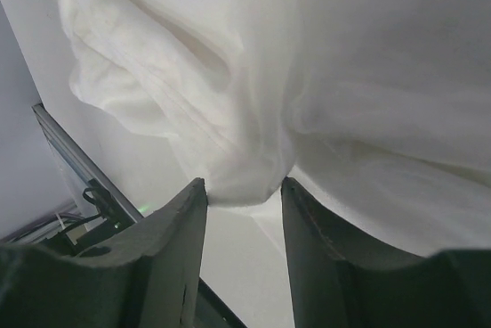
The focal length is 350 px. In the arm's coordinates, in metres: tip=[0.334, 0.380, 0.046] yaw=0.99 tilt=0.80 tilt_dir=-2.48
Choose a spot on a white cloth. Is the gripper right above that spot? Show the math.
White cloth: pixel (239, 42)
Where the gripper would land: (267, 167)
Offset right in the picture ~ -0.023 m
Offset up in the picture ~ 0.051 m
Picture right, in the arm's axes = (cos(yaw), sin(yaw)) = (cos(0.99), sin(0.99)) = (0.549, 0.836)
Picture up, in the arm's axes = (-sin(yaw), cos(yaw)) = (-0.836, 0.549)
Move = offset right * picture right + offset up * picture up = -0.023 * (0.549, 0.836) + 0.051 * (-0.836, 0.549) = (-0.055, 0.009) m
Target = tip + move = (0.334, 0.380) + (-0.055, 0.009) = (0.279, 0.389) m
Distance to move = sqrt((-0.055)**2 + 0.009**2) = 0.056 m
Lined up (within 0.02 m)? 0.056 >= 0.02, so no
